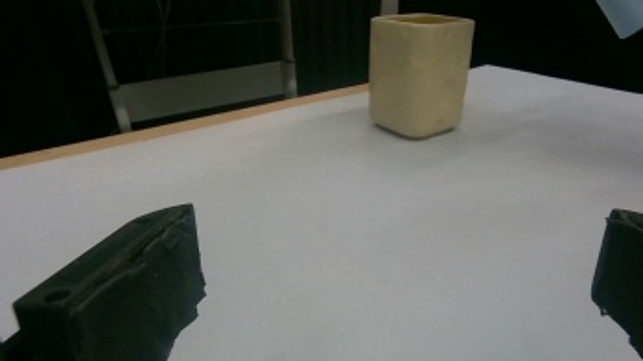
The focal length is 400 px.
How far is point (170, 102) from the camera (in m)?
1.689
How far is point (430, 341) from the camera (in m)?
0.192
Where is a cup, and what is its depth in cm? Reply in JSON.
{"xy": [420, 43], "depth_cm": 36.5}
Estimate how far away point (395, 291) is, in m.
0.222
